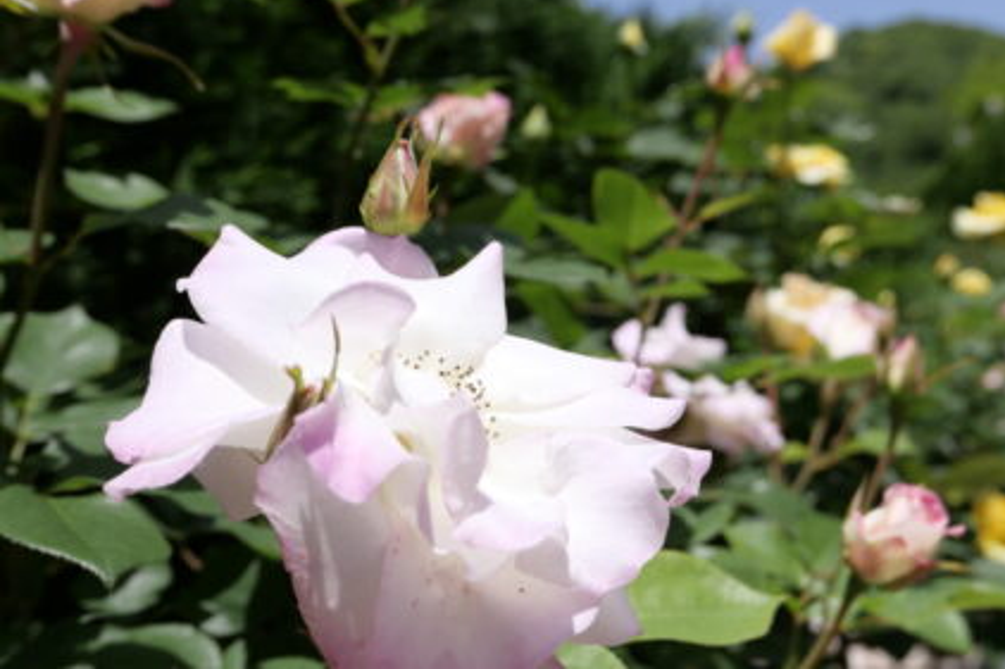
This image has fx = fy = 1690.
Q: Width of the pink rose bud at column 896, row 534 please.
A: Roughly 4.0 centimetres
